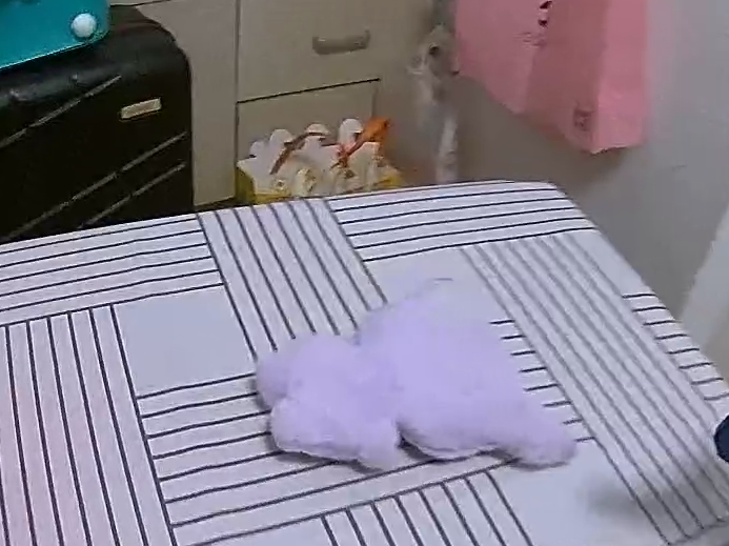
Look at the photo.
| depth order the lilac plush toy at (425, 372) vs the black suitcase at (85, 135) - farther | black suitcase |
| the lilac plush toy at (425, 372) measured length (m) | 0.10 |
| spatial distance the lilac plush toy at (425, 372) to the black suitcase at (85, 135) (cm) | 67 |
